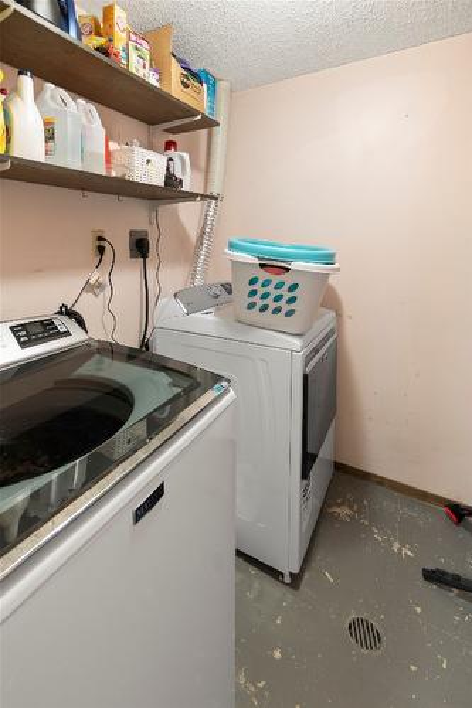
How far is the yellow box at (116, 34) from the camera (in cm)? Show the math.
Opposite edges: (115, 2), (117, 62)
Real size ≈ 21.2 cm
Apparent size = √((117 − 115)² + (62 − 2)²) = 60 px
Focal length ≈ 360 px
Distance from the camera = focal length × real size ÷ apparent size = 360 × 21.2 ÷ 60 = 127.2 cm
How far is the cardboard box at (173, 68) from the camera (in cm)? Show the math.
Opposite edges: (156, 27), (202, 112)
Real size ≈ 40.8 cm
Apparent size = √((202 − 156)² + (112 − 27)²) = 97 px
Distance from the camera = focal length × real size ÷ apparent size = 360 × 40.8 ÷ 97 = 151.4 cm
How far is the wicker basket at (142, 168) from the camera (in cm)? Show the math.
Opposite edges: (111, 158), (166, 170)
Real size ≈ 21.8 cm
Apparent size = √((166 − 111)² + (170 − 158)²) = 56 px
Distance from the camera = focal length × real size ÷ apparent size = 360 × 21.8 ÷ 56 = 140.1 cm
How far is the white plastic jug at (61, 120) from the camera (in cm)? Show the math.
Opposite edges: (52, 84), (65, 167)
Real size ≈ 27.4 cm
Apparent size = √((65 − 52)² + (167 − 84)²) = 84 px
Distance from the camera = focal length × real size ÷ apparent size = 360 × 27.4 ÷ 84 = 117.4 cm
